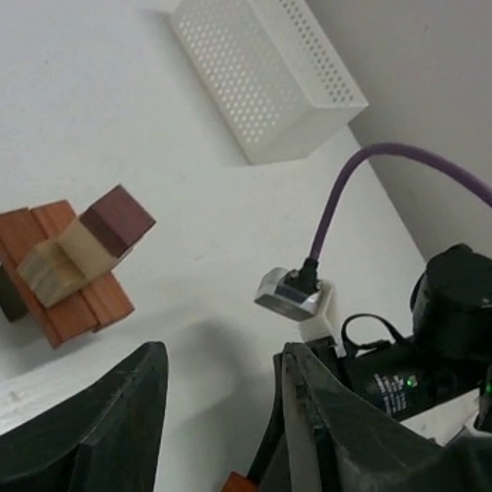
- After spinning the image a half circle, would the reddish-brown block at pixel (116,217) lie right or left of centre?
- right
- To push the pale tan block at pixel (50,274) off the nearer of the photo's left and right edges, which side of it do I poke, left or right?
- right
